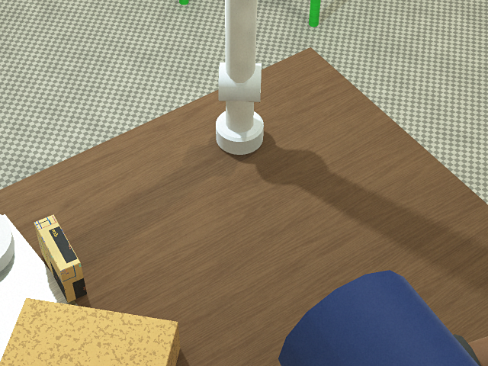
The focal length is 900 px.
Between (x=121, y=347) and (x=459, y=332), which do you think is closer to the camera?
(x=121, y=347)

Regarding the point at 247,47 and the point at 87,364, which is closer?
the point at 87,364

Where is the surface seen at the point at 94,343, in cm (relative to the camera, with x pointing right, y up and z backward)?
(-17.3, -18.5, -104.5)

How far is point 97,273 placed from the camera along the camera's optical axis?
1.18 metres

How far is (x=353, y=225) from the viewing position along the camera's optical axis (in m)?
1.24

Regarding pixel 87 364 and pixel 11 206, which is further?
pixel 11 206

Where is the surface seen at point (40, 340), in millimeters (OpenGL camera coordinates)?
(-235, -182, -1047)

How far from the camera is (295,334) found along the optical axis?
1.999ft

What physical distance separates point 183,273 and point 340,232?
22.2 cm

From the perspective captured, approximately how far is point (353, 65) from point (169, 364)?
1528 millimetres

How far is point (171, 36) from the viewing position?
98.43 inches

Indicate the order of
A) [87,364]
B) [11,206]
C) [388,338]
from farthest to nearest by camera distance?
[11,206] → [87,364] → [388,338]

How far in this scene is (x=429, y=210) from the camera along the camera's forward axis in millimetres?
1261

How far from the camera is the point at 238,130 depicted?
1305 millimetres

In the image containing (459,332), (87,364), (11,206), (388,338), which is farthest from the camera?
(11,206)

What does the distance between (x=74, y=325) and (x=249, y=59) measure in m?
0.42

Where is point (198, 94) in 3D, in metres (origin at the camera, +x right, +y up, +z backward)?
(-0.118, 0.231, -2.350)

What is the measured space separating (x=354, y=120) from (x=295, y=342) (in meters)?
0.81

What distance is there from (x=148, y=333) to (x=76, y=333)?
0.274 feet

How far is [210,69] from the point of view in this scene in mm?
2413

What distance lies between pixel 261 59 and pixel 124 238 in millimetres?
1304

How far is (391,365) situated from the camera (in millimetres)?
567

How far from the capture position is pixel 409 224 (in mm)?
1244
